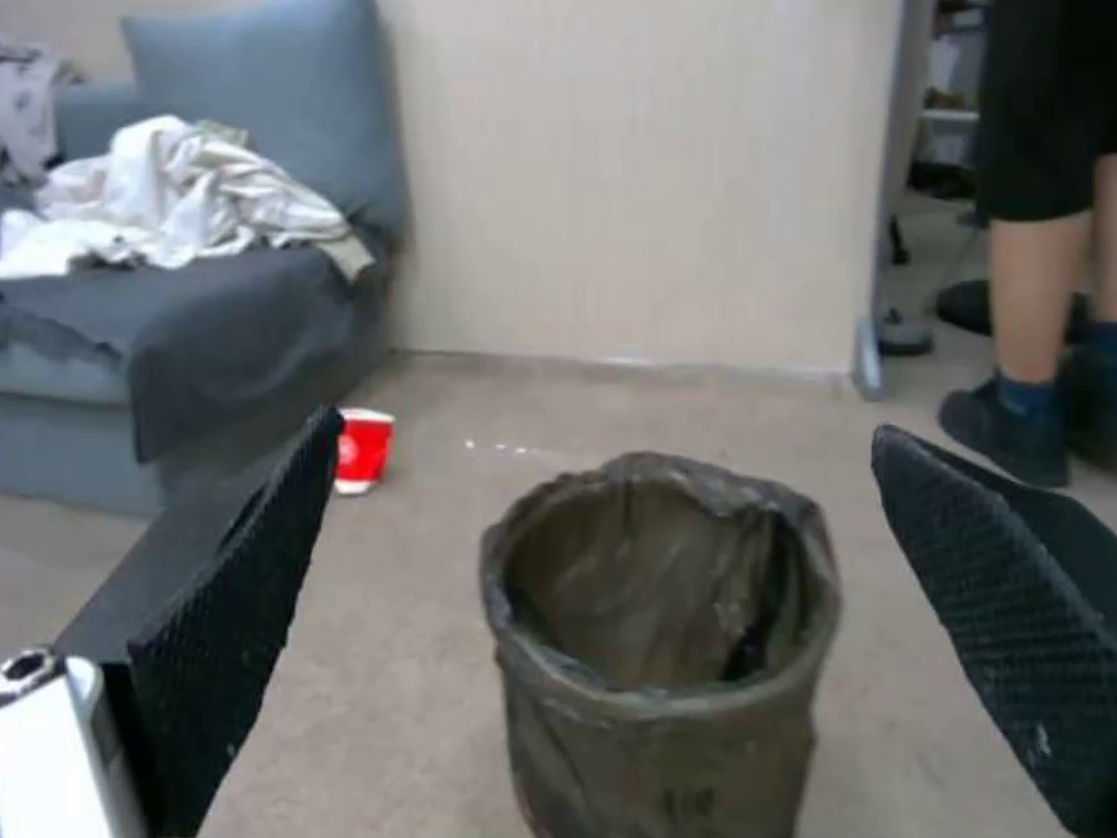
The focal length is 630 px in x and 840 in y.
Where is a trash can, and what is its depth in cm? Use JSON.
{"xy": [664, 594], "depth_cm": 56.5}
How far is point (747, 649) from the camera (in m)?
0.529
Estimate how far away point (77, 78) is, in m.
1.656
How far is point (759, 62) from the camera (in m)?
1.317
